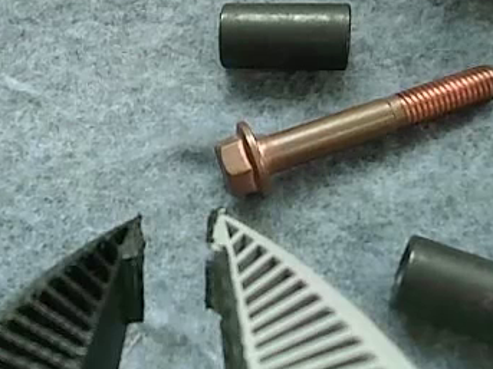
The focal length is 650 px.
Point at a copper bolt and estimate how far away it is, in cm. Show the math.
Position in the image: (252, 160)
Opposite edges: (220, 164), (483, 103)
Apparent span = √((483 − 220)² + (164 − 103)²) = 270 px
Physical span ≈ 7.0 cm
Distance from the camera = focal length × physical span / apparent span = 650 × 7.0 / 270 = 16.9 cm
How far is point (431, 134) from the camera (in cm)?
16.9
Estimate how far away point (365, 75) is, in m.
0.178
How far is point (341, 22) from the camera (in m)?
0.167
